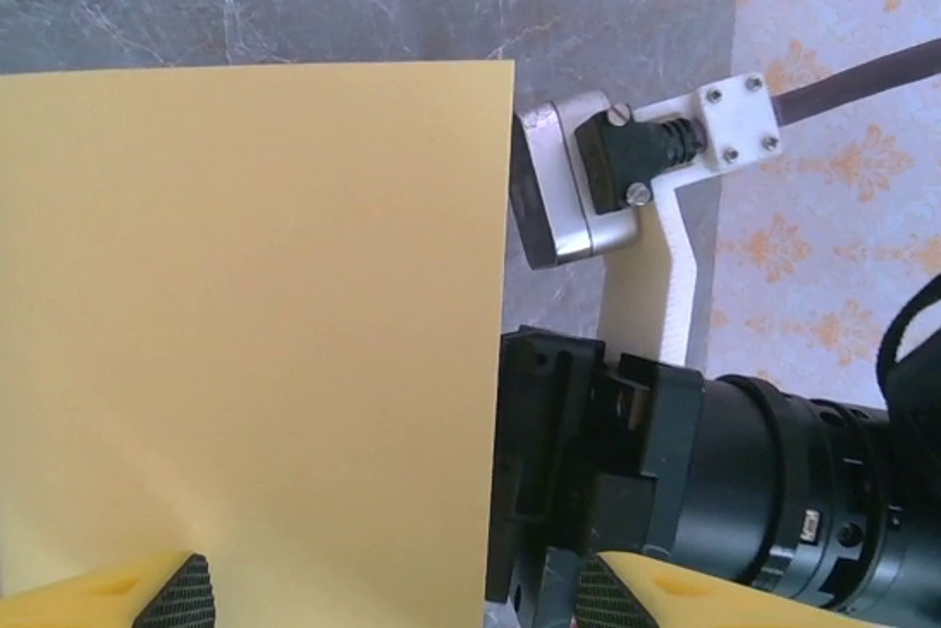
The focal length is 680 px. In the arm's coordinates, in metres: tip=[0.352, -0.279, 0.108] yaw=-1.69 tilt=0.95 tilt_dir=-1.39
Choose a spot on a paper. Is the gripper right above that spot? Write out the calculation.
Paper: at (231, 269)
Going straight down, the gripper lands at: (58, 438)
Offset right in the image: about -0.004 m
Offset up in the image: about 0.043 m
Image right, in the arm's axes = (cos(yaw), sin(yaw)) = (cos(-1.69), sin(-1.69)) = (-0.119, -0.993)
Image up, in the arm's axes = (-sin(yaw), cos(yaw)) = (0.993, -0.119)
Move = offset right * image right + offset up * image up = -0.004 * (-0.119, -0.993) + 0.043 * (0.993, -0.119) = (0.043, -0.001) m
Goal = tip + move = (0.352, -0.279) + (0.043, -0.001) = (0.395, -0.280) m
Length of the move = sqrt(0.043^2 + (-0.001)^2) = 0.043 m
Lined up (within 0.02 m)? 0.043 >= 0.02, so no
